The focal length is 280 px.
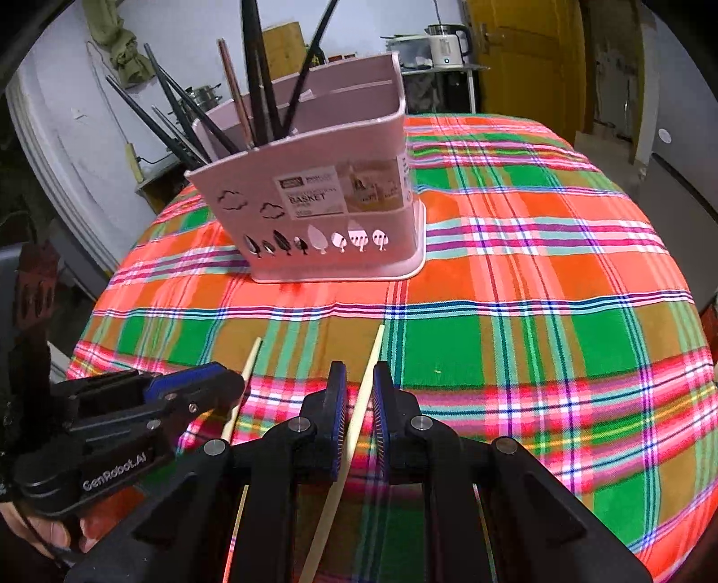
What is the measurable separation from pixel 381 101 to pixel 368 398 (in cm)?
17.0

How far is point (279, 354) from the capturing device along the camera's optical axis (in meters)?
0.174

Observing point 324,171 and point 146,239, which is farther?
point 146,239

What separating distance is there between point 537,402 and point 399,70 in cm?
19.2

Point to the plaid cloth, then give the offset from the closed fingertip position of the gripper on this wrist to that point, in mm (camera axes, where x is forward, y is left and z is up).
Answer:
[539, 269], offset (32, -125, 58)

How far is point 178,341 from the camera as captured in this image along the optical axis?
0.668 ft

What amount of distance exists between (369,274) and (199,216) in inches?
11.25

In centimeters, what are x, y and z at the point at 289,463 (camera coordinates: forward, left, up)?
(6.2, 1.8, -4.2)

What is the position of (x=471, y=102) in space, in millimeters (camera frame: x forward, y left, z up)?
(1026, -573, 989)

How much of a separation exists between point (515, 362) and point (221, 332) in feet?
0.674

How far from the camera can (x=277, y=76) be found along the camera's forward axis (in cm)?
109.9

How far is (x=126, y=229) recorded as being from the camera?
96.3 centimetres

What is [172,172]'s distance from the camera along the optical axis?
1151 millimetres

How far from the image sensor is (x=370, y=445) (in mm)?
127

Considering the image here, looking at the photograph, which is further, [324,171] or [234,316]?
[234,316]

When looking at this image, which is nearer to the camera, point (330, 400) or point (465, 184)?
point (330, 400)

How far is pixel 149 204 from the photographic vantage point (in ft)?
3.632

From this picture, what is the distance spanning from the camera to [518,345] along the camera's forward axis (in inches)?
5.40
